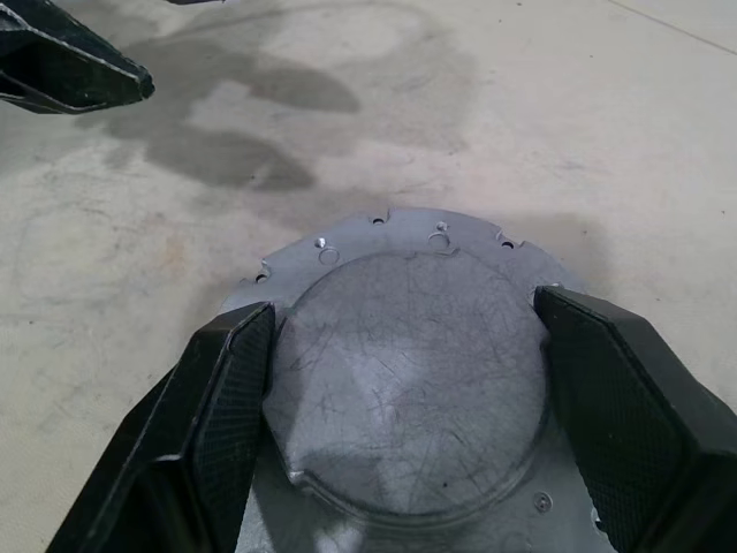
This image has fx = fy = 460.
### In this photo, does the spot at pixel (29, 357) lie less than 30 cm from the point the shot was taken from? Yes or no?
yes

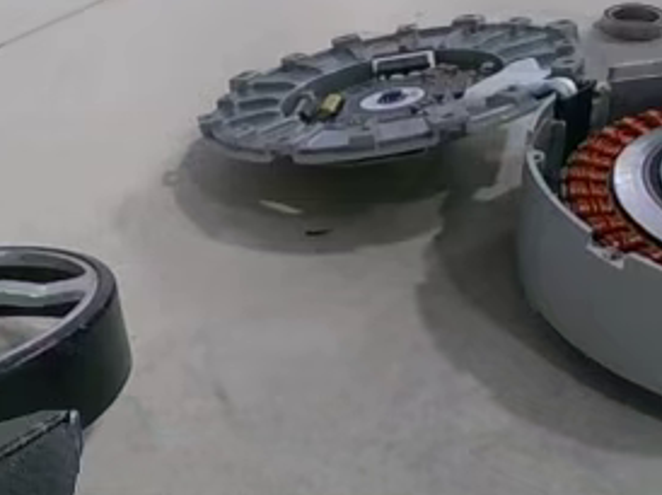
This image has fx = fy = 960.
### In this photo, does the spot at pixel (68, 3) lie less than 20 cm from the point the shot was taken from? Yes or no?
no

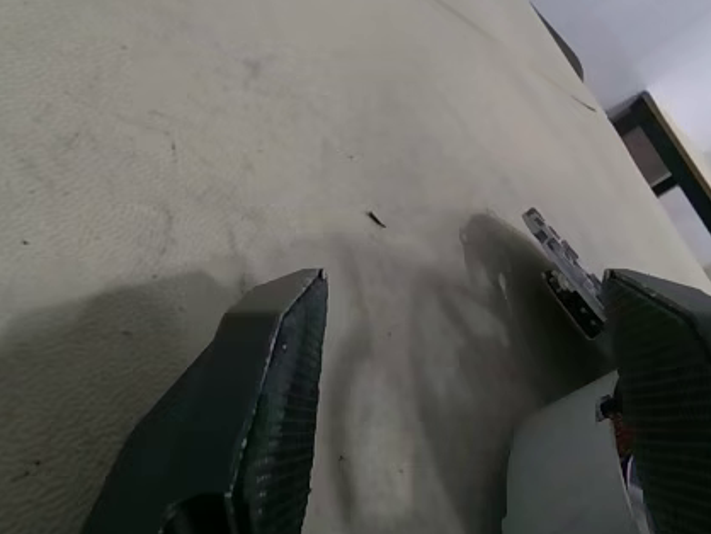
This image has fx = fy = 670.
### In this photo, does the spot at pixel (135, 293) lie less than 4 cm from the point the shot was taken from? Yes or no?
no

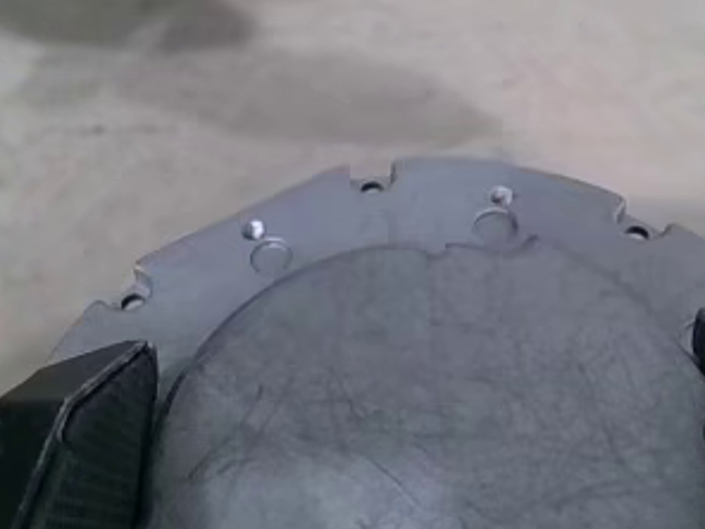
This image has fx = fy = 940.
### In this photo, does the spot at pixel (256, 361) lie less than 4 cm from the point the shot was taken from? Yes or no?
no

